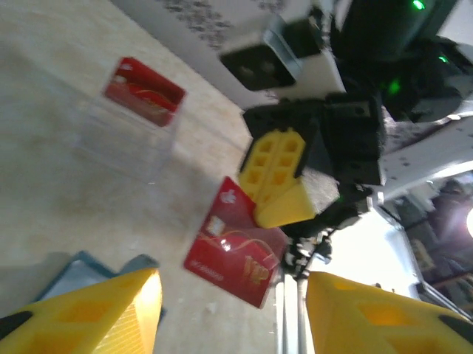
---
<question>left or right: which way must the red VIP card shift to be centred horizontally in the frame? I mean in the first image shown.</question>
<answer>right</answer>
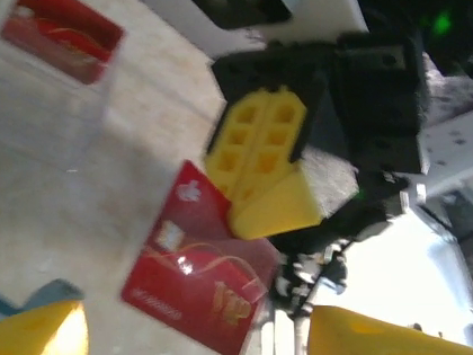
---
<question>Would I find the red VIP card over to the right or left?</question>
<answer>left</answer>
